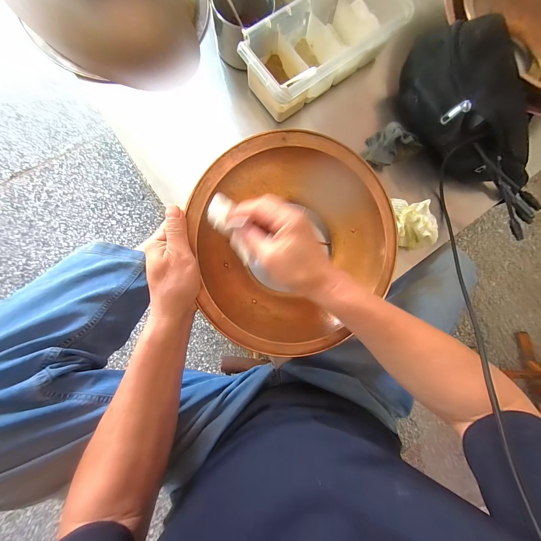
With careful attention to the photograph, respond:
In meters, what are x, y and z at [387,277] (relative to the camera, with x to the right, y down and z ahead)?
(0.171, 0.010, 0.340)

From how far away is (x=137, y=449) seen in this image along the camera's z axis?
0.820ft

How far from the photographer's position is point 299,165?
0.322 m

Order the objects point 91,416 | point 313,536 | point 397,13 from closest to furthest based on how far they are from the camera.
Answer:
point 313,536, point 91,416, point 397,13

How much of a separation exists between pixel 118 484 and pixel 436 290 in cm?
49.4

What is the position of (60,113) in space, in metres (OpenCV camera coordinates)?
(-0.724, -0.542, 0.799)

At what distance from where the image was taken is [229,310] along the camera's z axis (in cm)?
31.2

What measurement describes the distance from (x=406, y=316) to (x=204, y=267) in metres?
0.250

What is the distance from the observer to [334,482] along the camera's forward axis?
23.7 cm

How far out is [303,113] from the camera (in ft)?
1.329

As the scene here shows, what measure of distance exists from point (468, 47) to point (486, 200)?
0.806 ft

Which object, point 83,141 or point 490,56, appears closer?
point 490,56

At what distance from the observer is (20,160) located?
30.27 inches

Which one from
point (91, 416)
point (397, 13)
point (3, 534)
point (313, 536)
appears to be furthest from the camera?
point (3, 534)

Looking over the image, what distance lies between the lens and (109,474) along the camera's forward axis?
0.773 feet

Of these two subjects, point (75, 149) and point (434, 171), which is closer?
point (434, 171)

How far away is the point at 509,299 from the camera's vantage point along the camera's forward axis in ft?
2.913

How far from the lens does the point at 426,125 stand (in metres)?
0.379

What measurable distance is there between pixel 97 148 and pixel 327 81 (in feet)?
2.678

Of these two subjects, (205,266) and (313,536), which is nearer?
(313,536)

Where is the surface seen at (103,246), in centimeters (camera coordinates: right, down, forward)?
(-29.0, -4.1, 40.4)

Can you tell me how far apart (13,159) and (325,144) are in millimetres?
1048

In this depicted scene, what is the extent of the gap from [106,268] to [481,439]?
20.11 inches
